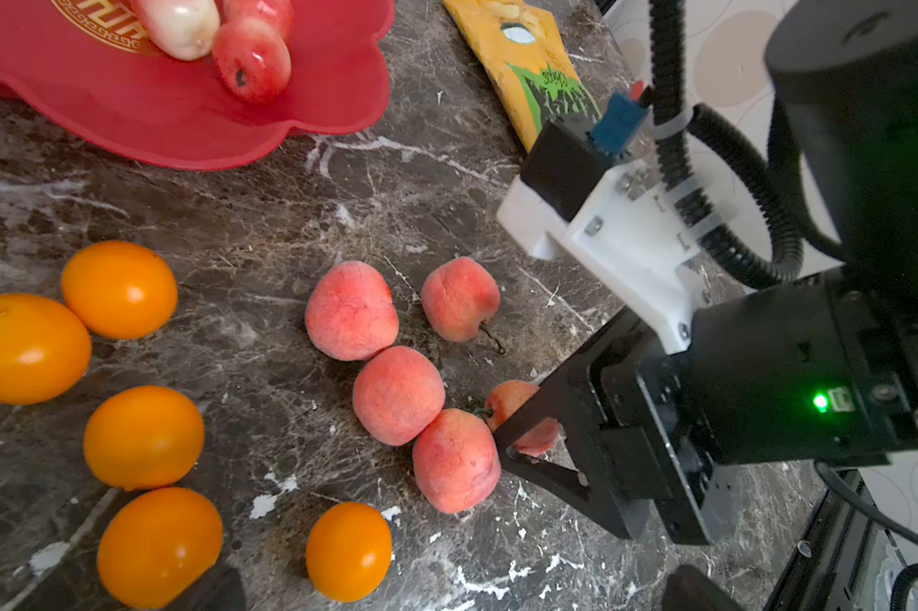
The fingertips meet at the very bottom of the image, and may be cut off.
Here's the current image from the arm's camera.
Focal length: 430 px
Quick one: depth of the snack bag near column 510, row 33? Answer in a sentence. The depth of the snack bag is 39.0 cm.
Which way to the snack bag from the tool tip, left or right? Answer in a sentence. From the hand's current position, the snack bag is to the right.
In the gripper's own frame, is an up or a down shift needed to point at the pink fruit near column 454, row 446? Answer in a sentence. For pointing at the pink fruit near column 454, row 446, the required vertical shift in gripper coordinates is down.
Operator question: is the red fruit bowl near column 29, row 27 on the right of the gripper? No.
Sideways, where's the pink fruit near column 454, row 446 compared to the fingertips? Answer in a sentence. The lateral offset of the pink fruit near column 454, row 446 from the gripper fingertips is 0.2 cm to the right.
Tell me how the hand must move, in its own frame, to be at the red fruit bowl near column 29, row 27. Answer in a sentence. In the end effector's own frame, reaching the red fruit bowl near column 29, row 27 takes a move of 18.0 cm to the left, 11.8 cm up and 16.0 cm forward.
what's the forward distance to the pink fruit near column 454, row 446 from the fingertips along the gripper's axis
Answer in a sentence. Along where the gripper points, the separation between its tips and the pink fruit near column 454, row 446 is 8.7 cm.
